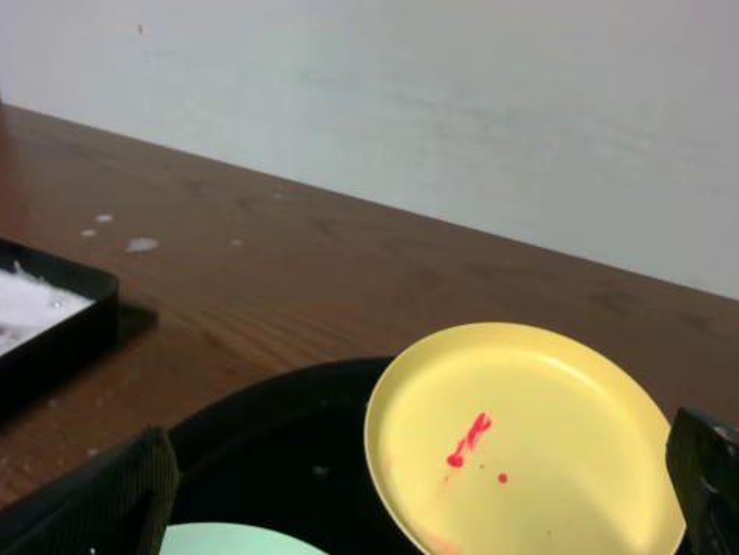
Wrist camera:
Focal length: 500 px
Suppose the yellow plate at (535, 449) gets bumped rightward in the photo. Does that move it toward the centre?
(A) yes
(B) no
B
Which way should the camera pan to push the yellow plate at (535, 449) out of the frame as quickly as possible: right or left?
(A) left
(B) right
A
